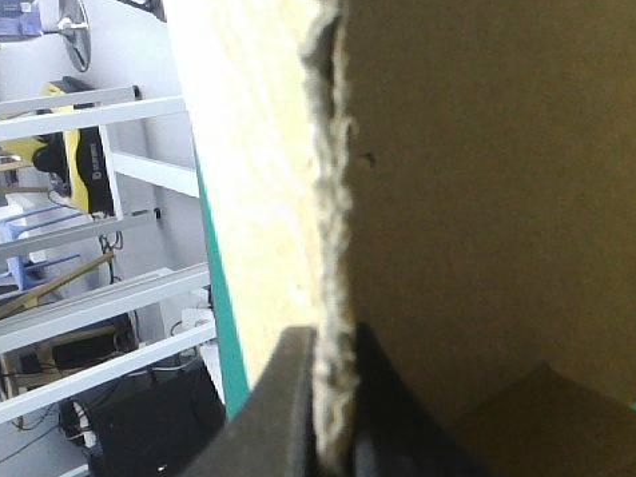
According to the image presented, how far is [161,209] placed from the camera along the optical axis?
296.8 centimetres

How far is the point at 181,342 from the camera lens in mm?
2199

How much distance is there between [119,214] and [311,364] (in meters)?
3.287

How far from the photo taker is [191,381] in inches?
91.20

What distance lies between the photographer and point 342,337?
0.325 ft

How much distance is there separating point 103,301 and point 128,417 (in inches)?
16.02

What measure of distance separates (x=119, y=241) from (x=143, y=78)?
99.9 cm

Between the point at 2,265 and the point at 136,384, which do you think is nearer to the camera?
the point at 136,384

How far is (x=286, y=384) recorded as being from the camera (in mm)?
95

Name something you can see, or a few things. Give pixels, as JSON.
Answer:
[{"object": "box", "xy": [543, 177]}]

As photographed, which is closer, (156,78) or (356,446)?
(356,446)

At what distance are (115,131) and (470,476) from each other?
3276 millimetres

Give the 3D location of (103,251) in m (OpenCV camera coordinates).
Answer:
(-1.145, 0.069, 3.559)

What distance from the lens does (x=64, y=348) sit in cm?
333.8

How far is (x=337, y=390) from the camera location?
0.092 m

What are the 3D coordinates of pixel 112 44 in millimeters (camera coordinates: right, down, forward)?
(-946, -896, 3018)

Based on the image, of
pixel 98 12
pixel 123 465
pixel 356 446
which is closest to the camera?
pixel 356 446

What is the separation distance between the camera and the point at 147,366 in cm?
227.6
